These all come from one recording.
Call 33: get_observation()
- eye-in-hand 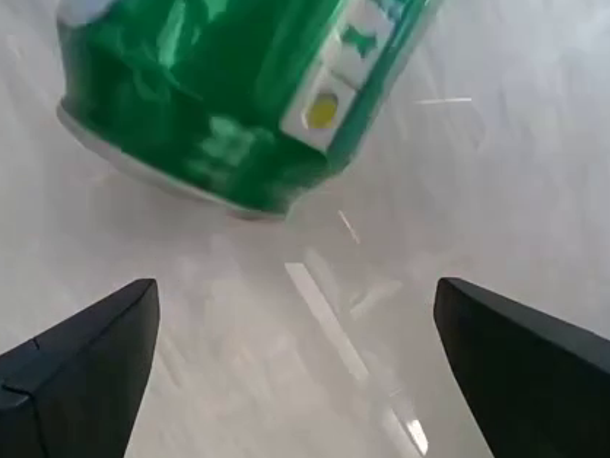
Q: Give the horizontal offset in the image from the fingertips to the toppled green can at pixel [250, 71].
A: Left 1.2 centimetres.
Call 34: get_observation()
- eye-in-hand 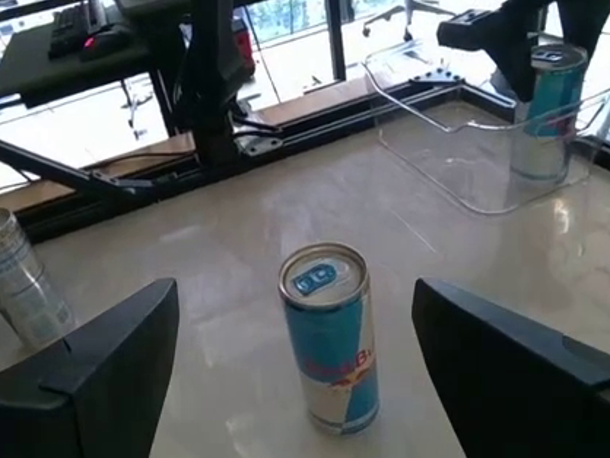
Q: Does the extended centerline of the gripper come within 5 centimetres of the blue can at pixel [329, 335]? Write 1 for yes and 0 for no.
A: 0
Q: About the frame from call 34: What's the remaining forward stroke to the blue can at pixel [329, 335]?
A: 12.9 centimetres.
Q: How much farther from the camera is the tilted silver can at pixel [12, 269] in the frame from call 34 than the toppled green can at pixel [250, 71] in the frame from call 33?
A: 32.2 centimetres.
